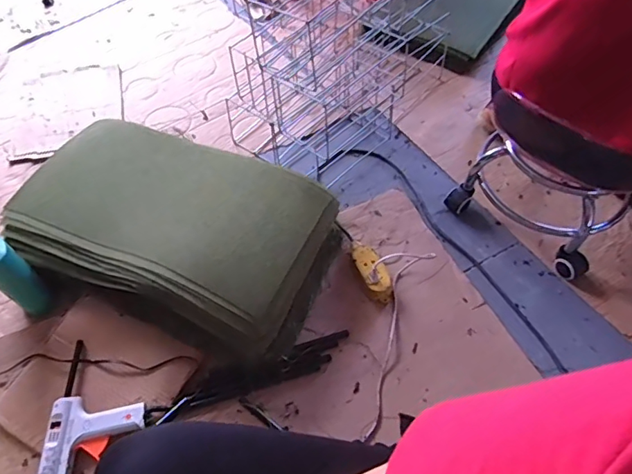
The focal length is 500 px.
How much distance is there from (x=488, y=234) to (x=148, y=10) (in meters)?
1.237

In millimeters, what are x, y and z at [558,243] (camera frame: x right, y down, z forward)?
(487, 14, 1014)

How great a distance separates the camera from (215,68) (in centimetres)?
138.6

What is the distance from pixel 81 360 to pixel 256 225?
407mm

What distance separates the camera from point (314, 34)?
120.2cm

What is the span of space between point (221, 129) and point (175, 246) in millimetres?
508

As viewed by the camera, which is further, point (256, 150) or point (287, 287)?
point (256, 150)

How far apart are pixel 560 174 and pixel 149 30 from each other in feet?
4.019

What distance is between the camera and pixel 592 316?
964 mm

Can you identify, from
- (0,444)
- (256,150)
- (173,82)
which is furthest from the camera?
(173,82)

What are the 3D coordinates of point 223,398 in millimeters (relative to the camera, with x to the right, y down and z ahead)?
(-163, 285, 866)

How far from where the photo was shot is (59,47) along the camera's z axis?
145.1cm

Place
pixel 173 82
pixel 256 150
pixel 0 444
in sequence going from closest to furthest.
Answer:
pixel 0 444 → pixel 256 150 → pixel 173 82

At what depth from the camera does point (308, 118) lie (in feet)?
4.317

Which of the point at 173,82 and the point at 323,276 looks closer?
the point at 323,276

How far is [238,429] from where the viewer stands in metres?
0.460

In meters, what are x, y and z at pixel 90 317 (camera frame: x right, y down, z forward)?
(-0.435, 0.156, 0.940)

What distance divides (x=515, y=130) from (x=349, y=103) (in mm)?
457

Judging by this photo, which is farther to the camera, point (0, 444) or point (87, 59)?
point (87, 59)

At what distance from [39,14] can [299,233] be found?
1268mm

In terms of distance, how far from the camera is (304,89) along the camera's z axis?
1.275m

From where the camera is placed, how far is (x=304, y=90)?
127.6 centimetres

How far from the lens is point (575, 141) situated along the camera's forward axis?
0.790 m
